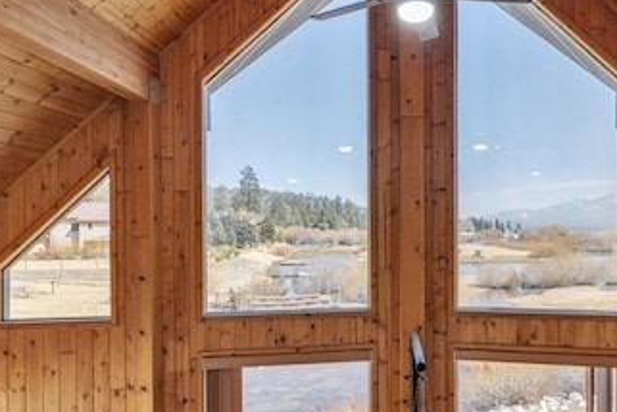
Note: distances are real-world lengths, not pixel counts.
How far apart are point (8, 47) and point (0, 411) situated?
9.39 ft

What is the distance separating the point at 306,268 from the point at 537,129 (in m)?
2.38

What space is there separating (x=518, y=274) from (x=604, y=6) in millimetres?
2425

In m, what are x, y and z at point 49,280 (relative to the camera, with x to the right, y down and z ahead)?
(-2.06, 0.63, 4.86)

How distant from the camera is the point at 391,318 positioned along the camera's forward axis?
4.62 meters

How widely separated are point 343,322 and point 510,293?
149 centimetres

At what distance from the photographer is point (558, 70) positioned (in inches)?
178

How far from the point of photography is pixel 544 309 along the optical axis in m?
4.36

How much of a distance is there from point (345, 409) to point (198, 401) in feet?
4.03

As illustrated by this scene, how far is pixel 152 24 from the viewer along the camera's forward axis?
4.44m

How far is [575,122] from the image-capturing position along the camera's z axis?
4436 millimetres

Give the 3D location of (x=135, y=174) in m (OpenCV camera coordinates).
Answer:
(-1.34, -0.24, 4.69)

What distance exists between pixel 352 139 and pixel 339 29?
0.98 metres

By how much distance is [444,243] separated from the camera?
461 centimetres

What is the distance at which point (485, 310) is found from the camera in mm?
4499

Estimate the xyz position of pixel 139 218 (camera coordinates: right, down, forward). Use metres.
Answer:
(-1.31, 0.12, 4.67)

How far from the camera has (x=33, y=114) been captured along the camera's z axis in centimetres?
427

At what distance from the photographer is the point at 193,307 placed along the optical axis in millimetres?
4700
